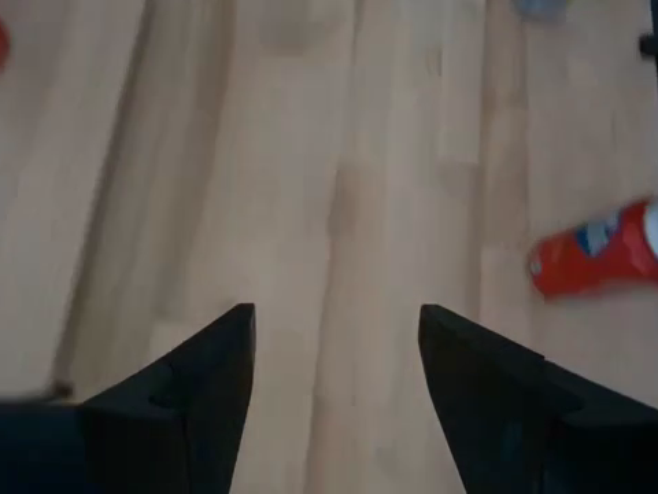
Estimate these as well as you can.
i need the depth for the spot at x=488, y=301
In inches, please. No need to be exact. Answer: Approximately 16 inches
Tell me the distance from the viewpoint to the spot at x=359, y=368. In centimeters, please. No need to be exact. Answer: Approximately 36 centimeters
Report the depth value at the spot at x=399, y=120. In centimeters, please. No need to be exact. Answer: Approximately 43 centimeters
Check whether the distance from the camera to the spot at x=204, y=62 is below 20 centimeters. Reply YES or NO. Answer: NO
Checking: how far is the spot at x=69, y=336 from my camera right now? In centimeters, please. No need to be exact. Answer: Approximately 33 centimeters
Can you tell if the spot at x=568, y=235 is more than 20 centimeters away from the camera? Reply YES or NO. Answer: YES
